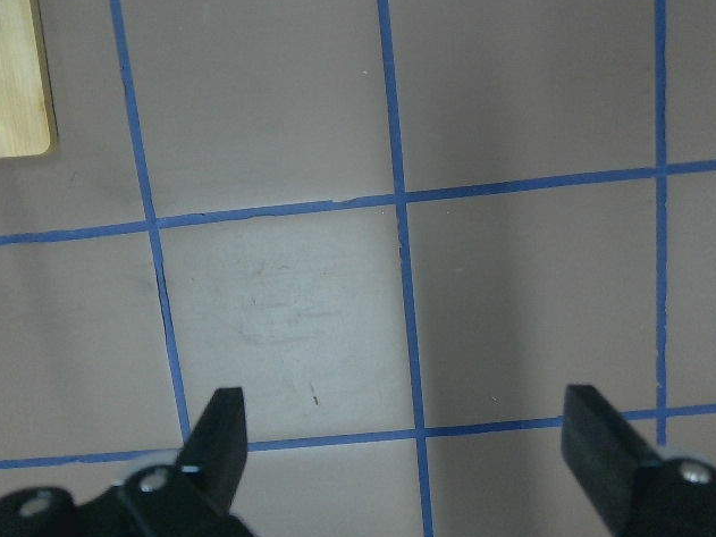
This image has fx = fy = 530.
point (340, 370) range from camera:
53.0 cm
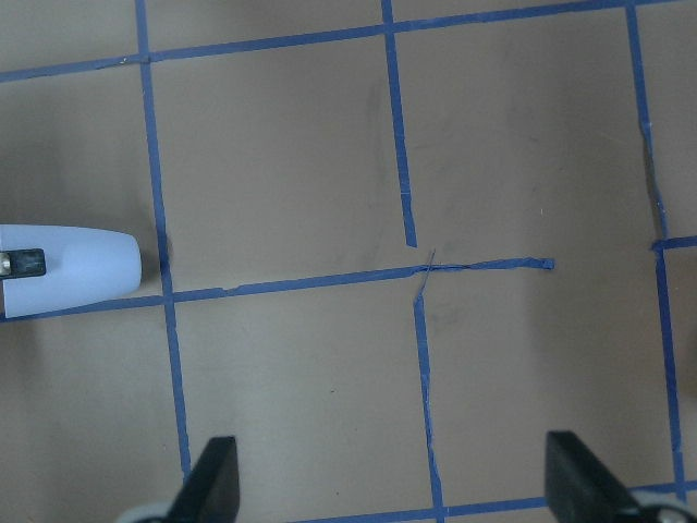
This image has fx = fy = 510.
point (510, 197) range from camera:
49.3 cm
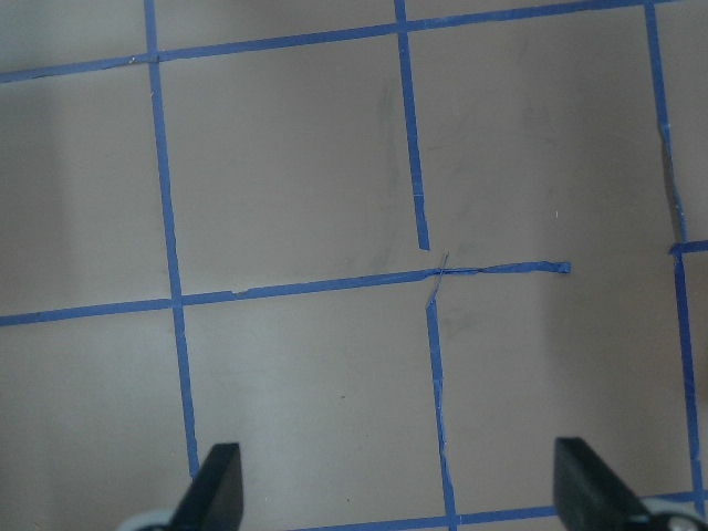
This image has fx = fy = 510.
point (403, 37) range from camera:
49.0 cm
